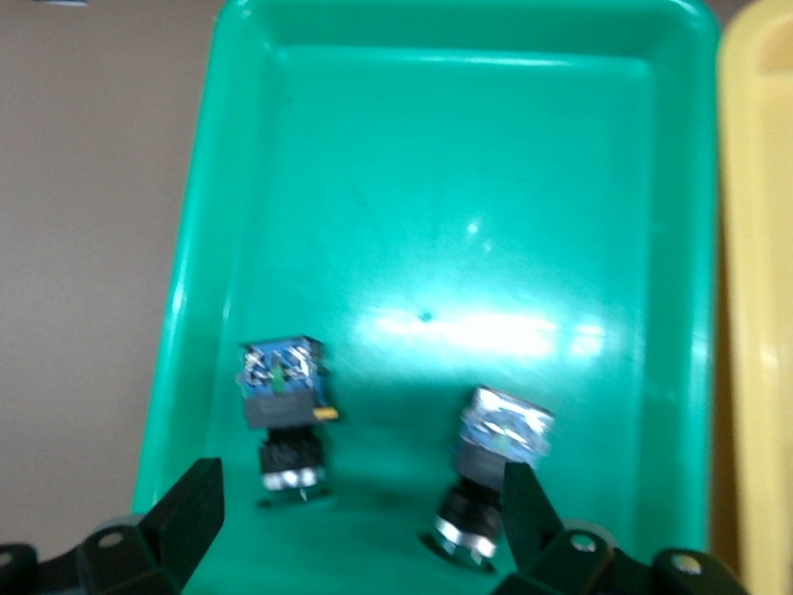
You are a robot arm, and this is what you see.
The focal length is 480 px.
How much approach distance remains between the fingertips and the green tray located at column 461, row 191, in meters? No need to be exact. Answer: Measured along the approach axis, the fingertips are short of the green tray located at column 461, row 191 by 0.10 meters.
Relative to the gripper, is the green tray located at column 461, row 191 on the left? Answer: no
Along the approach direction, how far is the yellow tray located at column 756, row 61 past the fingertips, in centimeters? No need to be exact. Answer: Along where the gripper points, the separation between its tips and the yellow tray located at column 756, row 61 is 7 centimeters.
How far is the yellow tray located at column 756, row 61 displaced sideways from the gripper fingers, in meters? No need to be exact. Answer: To line the gripper up with the yellow tray located at column 756, row 61, it needs to move 0.17 meters to the right.
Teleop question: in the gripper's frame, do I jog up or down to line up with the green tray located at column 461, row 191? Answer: For pointing at the green tray located at column 461, row 191, the required vertical shift in the end effector's frame is up.
